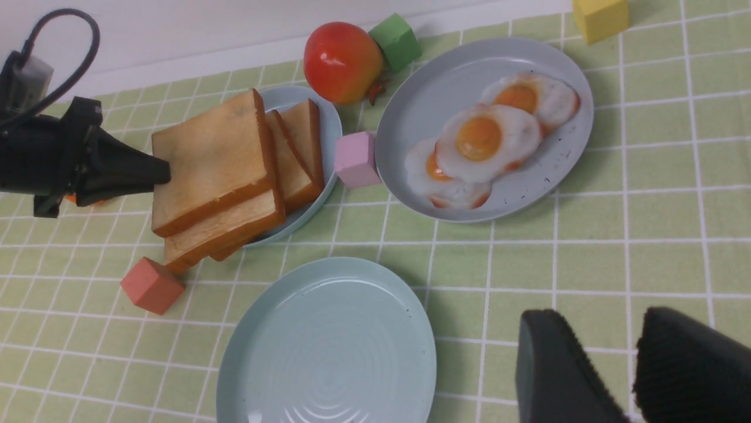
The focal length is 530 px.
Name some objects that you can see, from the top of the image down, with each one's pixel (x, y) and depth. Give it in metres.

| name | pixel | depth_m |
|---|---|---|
| green block | [399, 45] | 0.517 |
| red apple | [342, 63] | 0.483 |
| gray plate | [454, 81] | 0.498 |
| gray plate | [281, 98] | 0.571 |
| fried egg | [552, 101] | 0.439 |
| fried egg | [481, 143] | 0.436 |
| pink block | [354, 161] | 0.462 |
| fried egg | [424, 177] | 0.458 |
| red block | [149, 285] | 0.490 |
| gray plate | [338, 339] | 0.427 |

